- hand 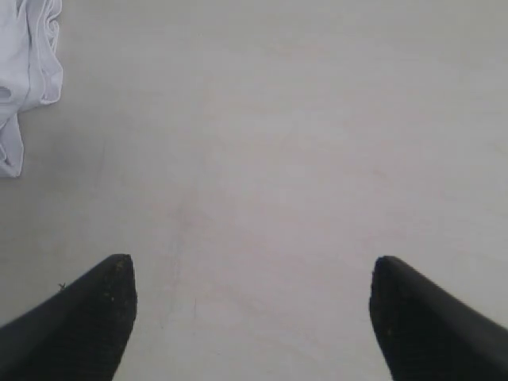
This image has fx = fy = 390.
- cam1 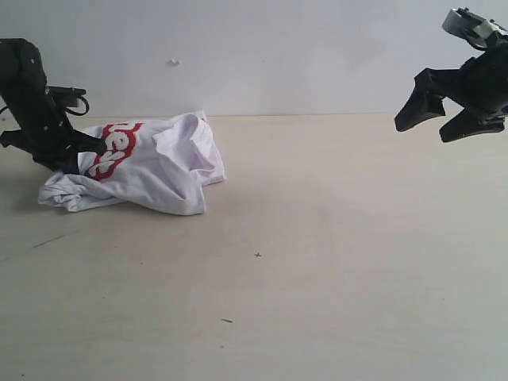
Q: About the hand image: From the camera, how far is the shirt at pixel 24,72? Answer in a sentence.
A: I'd say 14.4 inches.
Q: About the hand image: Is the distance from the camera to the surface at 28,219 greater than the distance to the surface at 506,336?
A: yep
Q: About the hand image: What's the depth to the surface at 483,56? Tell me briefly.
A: Depth: 9.6 inches.
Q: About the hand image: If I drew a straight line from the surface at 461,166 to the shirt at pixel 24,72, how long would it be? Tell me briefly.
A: 14.7 inches
